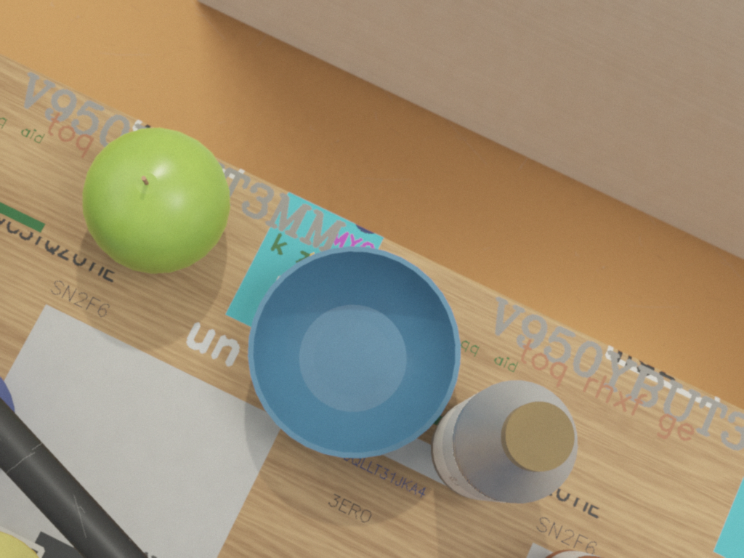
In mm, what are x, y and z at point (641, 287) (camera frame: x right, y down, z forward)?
(335, 10, 1379)

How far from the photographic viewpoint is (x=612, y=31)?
39.74 inches

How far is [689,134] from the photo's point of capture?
44.65 inches

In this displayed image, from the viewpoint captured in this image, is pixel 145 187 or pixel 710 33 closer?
pixel 145 187

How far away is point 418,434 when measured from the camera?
2.035 ft

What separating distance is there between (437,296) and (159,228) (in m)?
0.161

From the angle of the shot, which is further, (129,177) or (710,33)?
(710,33)

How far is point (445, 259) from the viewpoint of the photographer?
4.509 ft

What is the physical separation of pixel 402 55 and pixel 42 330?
72.2 cm

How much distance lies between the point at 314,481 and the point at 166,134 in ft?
0.718

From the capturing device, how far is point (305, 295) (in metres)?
0.658

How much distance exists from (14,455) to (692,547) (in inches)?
15.37

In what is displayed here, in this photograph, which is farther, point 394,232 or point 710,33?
point 394,232

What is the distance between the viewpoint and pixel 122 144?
617 mm

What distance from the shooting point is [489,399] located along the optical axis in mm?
525

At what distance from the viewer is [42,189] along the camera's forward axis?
0.679m

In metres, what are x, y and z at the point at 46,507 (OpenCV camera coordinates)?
(-0.152, 0.107, 0.518)
